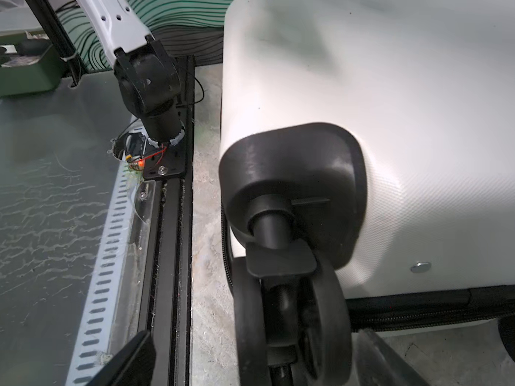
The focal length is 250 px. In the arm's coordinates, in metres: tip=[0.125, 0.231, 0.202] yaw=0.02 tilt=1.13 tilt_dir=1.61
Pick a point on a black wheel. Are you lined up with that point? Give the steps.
Black wheel: pixel (324, 344)
Spot straight below the gripper: (248, 351)
Gap right in the picture ~ 0.033 m
Gap up in the picture ~ 0.004 m
Picture right, in the arm's axes = (cos(yaw), sin(yaw)) = (cos(0.02), sin(0.02)) = (1.000, 0.020)
Picture up, in the arm's axes = (-sin(yaw), cos(yaw)) = (-0.020, 1.000)
Move = gap right * picture right + gap up * picture up = 0.033 * (1.000, 0.020) + 0.004 * (-0.020, 1.000) = (0.033, 0.005) m
Goal = tip + move = (0.125, 0.231) + (0.033, 0.005) = (0.158, 0.236) m
Length of the move = sqrt(0.033**2 + 0.005**2) = 0.033 m
Lined up (within 0.02 m)? 0.033 >= 0.02, so no
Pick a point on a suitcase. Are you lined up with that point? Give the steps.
Suitcase: pixel (408, 162)
Spot straight below the gripper: (248, 351)
Gap right in the picture ~ 0.078 m
Gap up in the picture ~ 0.072 m
Picture right, in the arm's axes = (cos(yaw), sin(yaw)) = (cos(0.02), sin(0.02)) = (1.000, 0.020)
Picture up, in the arm's axes = (-sin(yaw), cos(yaw)) = (-0.020, 1.000)
Move = gap right * picture right + gap up * picture up = 0.078 * (1.000, 0.020) + 0.072 * (-0.020, 1.000) = (0.077, 0.074) m
Goal = tip + move = (0.125, 0.231) + (0.077, 0.074) = (0.202, 0.305) m
Length of the move = sqrt(0.077**2 + 0.074**2) = 0.107 m
Lined up (within 0.02 m)? 0.107 >= 0.02, so no
